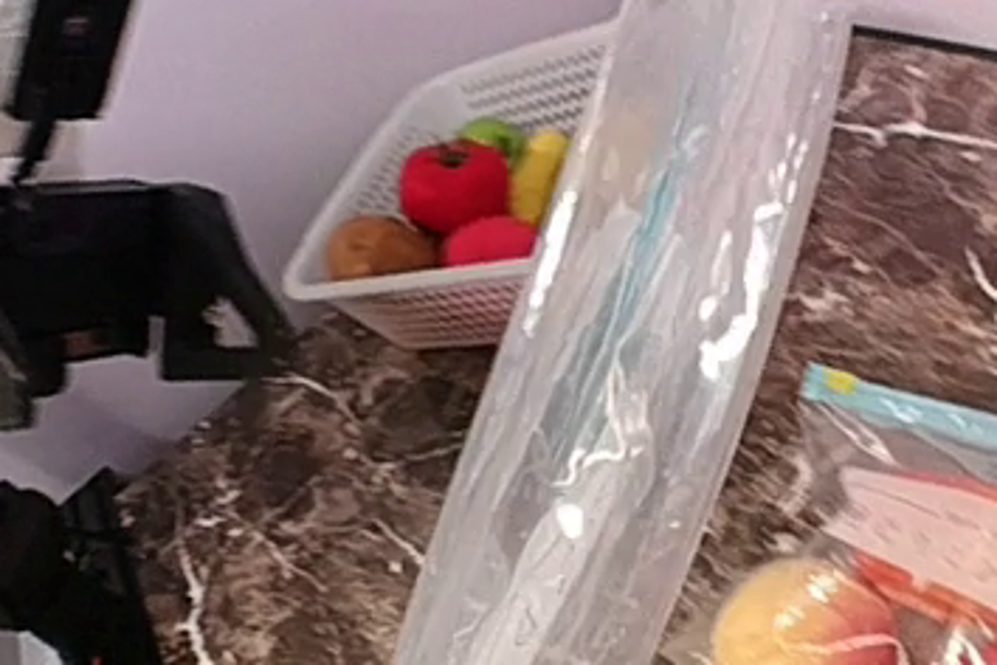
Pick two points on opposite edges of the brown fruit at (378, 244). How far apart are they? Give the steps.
True span ≈ 6.9 cm
Edge pixels: (328, 252), (428, 238)
Apparent span = √((428 − 328)² + (252 − 238)²) = 101 px
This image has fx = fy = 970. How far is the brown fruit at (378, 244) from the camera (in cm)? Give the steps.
Depth = focal length × true span / apparent span = 970 × 6.9 / 101 = 66.3 cm
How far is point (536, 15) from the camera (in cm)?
90.2
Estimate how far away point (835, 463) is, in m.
0.441
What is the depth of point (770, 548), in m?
0.429
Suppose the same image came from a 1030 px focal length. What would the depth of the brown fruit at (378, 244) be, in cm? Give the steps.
Depth = focal length × true span / apparent span = 1030 × 6.9 / 101 = 70.4 cm
